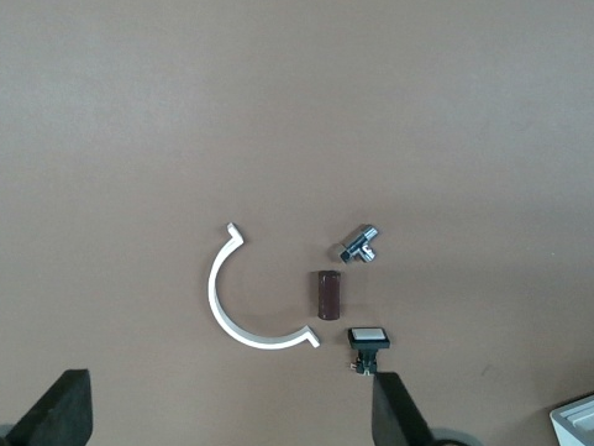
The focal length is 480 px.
The surface at (257,281) is at a depth of 25.3 inches.
For the surface at (590,24) versus the surface at (397,392), closer to the camera is the surface at (397,392).
The vector from the surface at (153,419) to the surface at (397,392) has a length of 24.4 inches.
The actual distance between the surface at (400,261) and the surface at (576,147) is close to 10.7 inches.
A straight line from the surface at (590,24) to the surface at (495,177) would be 8.8 inches long.
The image puts the surface at (153,419) at a depth of 26.1 inches.
As far as I can tell, the surface at (576,147) is 25.6 inches from the camera.
